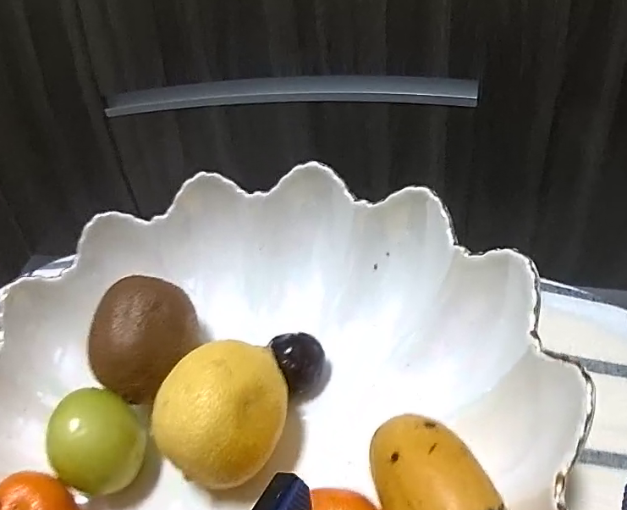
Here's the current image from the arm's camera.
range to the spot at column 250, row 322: 27.9 cm
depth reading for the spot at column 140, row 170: 86.9 cm
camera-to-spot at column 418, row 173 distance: 73.4 cm
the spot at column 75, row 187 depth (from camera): 93.8 cm
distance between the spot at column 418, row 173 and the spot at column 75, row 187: 64.9 cm
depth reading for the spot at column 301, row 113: 72.2 cm
